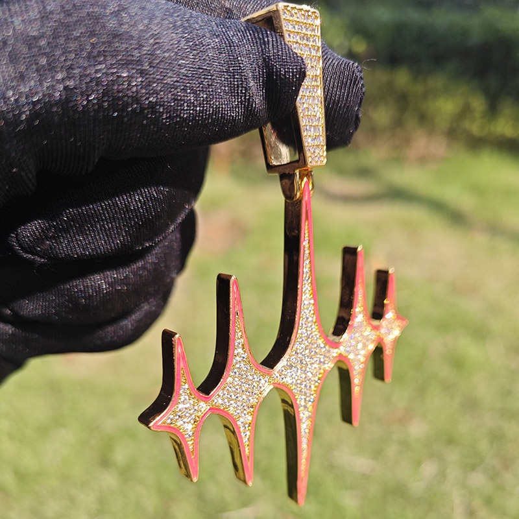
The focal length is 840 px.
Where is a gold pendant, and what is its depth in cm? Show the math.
Position in the image: (298, 307)
Edges: (252, 482), (318, 15)
Apparent size = √((318 - 252)² + (482 - 15)²) = 472 px
Actual size ≈ 8.5 cm
Distance = focal length × actual size / apparent size = 840 × 8.5 / 472 = 15.1 cm
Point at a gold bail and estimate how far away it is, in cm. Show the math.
Position in the image: (308, 111)
Edges: (296, 6), (296, 197)
Apparent size = 197 - 6 = 191 px
Actual size ≈ 3.2 cm
Distance = focal length × actual size / apparent size = 840 × 3.2 / 191 = 14.1 cm
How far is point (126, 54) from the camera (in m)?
0.120
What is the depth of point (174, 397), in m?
0.139
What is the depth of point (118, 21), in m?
0.121
